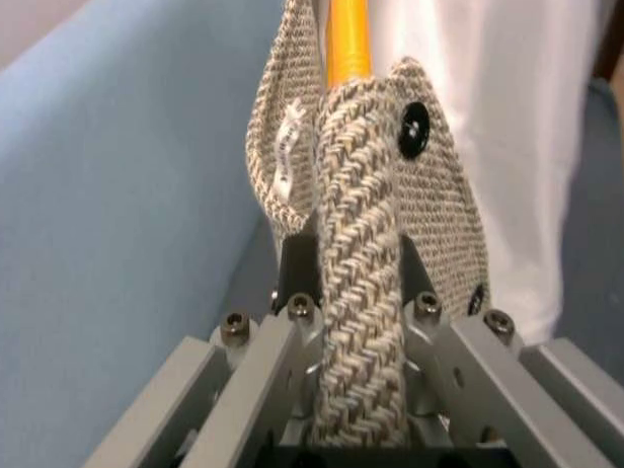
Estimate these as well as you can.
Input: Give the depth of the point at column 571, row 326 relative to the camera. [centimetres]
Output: 41.6 cm
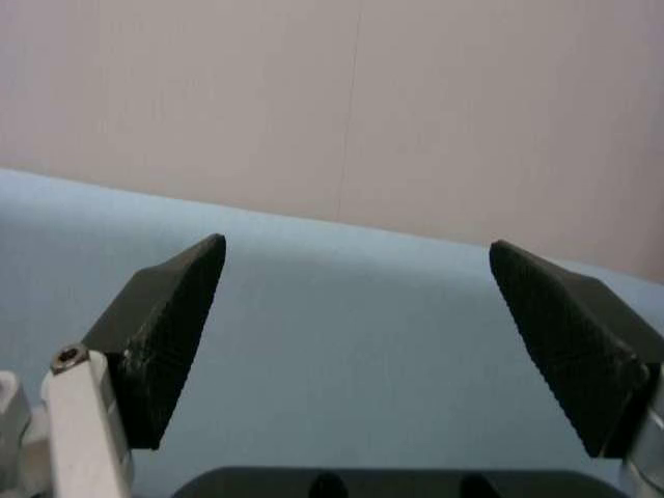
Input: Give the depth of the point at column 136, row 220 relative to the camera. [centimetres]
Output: 52.1 cm
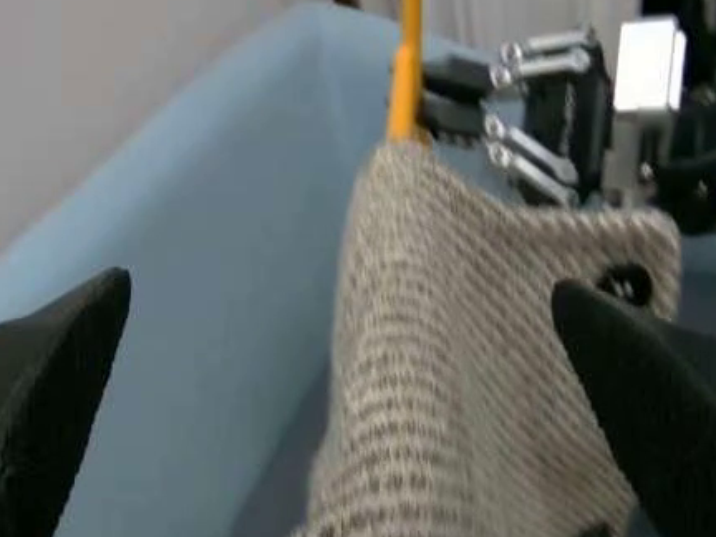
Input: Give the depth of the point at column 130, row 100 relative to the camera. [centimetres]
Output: 72.3 cm
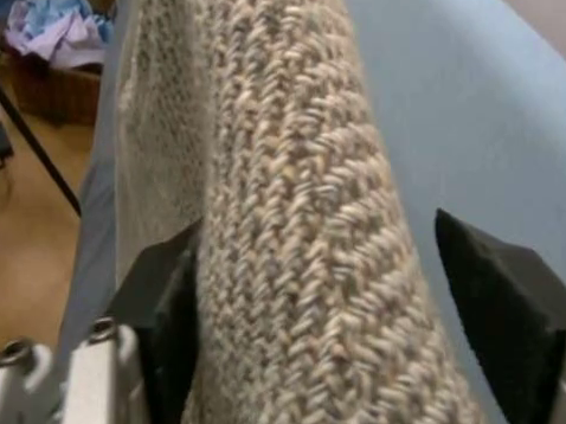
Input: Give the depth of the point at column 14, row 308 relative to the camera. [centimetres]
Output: 103.1 cm
